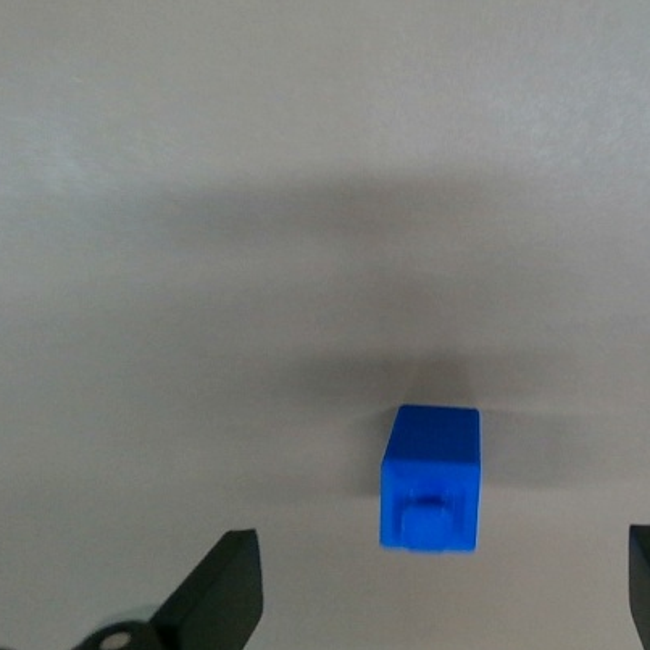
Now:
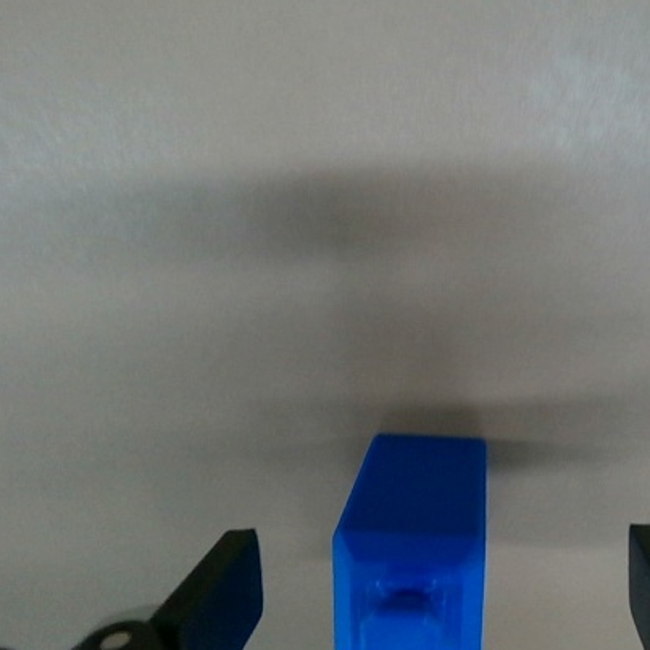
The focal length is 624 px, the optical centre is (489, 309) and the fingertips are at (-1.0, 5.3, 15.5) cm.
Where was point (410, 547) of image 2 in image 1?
[432, 468]
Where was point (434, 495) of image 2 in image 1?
[445, 440]
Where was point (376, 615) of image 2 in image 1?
[413, 506]
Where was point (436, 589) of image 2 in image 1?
[448, 496]
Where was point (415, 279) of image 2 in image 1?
[414, 270]
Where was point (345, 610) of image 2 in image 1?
[389, 508]
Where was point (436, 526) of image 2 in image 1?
[447, 456]
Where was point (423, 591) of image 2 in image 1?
[440, 497]
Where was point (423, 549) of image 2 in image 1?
[440, 469]
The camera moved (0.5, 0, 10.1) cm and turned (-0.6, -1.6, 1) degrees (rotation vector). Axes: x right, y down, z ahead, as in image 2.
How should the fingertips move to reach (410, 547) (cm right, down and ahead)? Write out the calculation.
Match in image 1: (432, 468)
Lens distortion: small
With the camera's turn undone = (432, 468) rotated by (0.6, 1.6, -1) degrees = (452, 462)
Disparity in y = 462 - 547 = -85 px
Pixels from centre = 462 - 309 = 153 px
Depth = (focal length * move down - pixels from centre * move ahead) / disparity = (624 * 0 - 153 * 10.1) / (-85) = (0 - 1545.3) / (-85) = -1545.3 / (-85) = 18.2 cm
Right of the camera = (x - centre x) * depth / focal length = (410 - 489) * 18.2 / 624 = -2.3 cm
Down from the camera = (y - centre y) * depth / focal length = (547 - 309) * 18.2 / 624 = 6.9 cm
From the fingertips = (right, down, depth) - fingertips = (-2.3, 6.9, 18.2) - (-1.0, 5.3, 15.5) = (-1.3, 1.6, 2.7) cm
Is that point where the fingertips would close? no
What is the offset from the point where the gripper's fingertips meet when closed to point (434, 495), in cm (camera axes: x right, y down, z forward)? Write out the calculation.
Match in image 1: (445, 440)
Lens distortion: small
With the camera's turn undone = (445, 440) rotated by (0.6, 1.6, -1) degrees = (465, 434)
Disparity in y = 434 - 495 = -61 px
Pixels from centre = 434 - 309 = 125 px
Depth = (focal length * move down - pixels from centre * move ahead) / disparity = (624 * 0 - 125 * 10.1) / (-61) = (0 - 1262.5) / (-61) = -1262.5 / (-61) = 20.7 cm
Right of the camera = (x - centre x) * depth / focal length = (434 - 489) * 20.7 / 624 = -1.8 cm
Down from the camera = (y - centre y) * depth / focal length = (495 - 309) * 20.7 / 624 = 6.2 cm
From the fingertips = (right, down, depth) - fingertips = (-1.8, 6.2, 20.7) - (-1.0, 5.3, 15.5) = (-0.8, 0.9, 5.2) cm
Is that point where the fingertips would close? no
